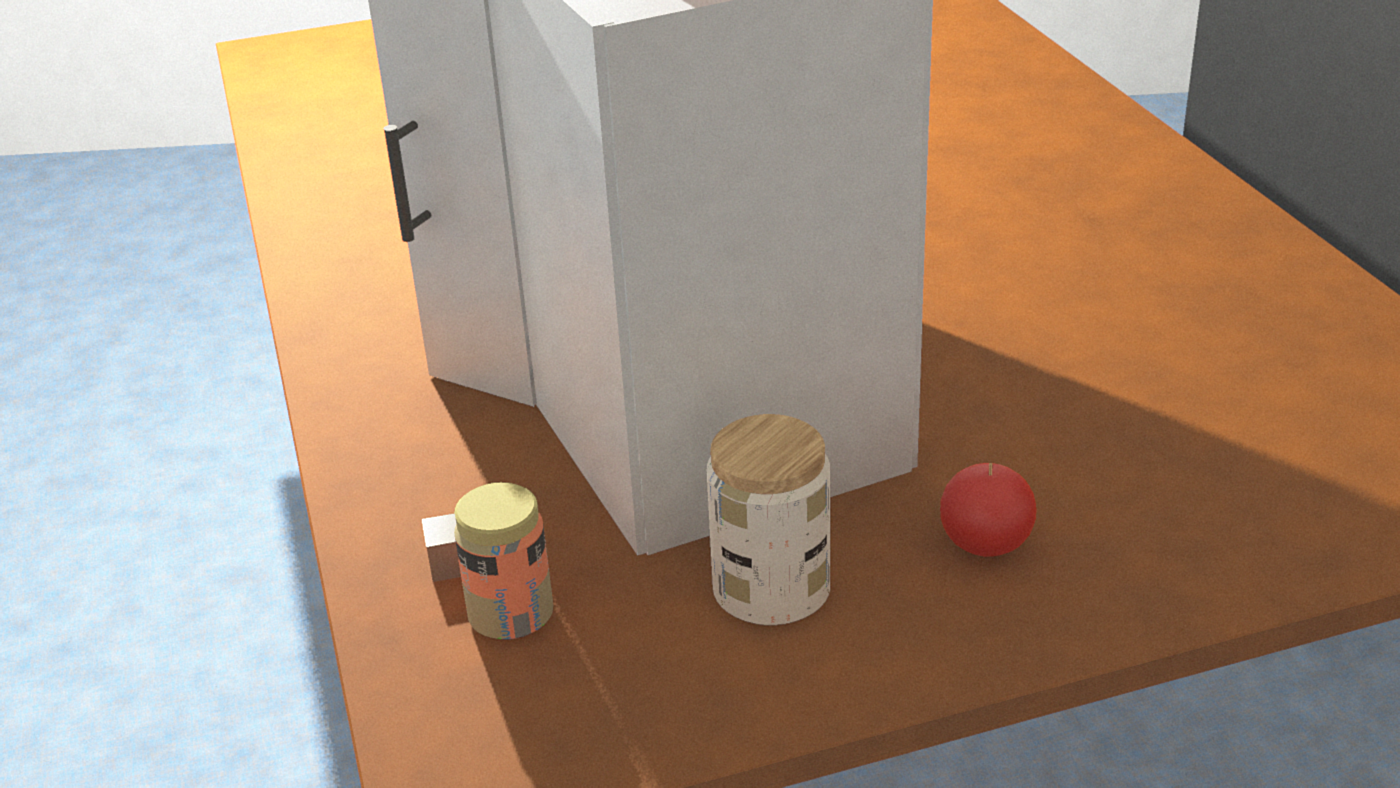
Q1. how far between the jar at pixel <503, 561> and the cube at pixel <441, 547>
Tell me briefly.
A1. Straight line: 0.11 m.

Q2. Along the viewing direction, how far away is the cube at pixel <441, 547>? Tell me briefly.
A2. About 1.29 m.

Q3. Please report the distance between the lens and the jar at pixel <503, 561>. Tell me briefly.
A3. 1.19 m from the camera.

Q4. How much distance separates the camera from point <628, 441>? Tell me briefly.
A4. 1.26 m, roughly.

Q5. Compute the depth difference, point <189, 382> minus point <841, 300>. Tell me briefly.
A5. 1.81 m behind.

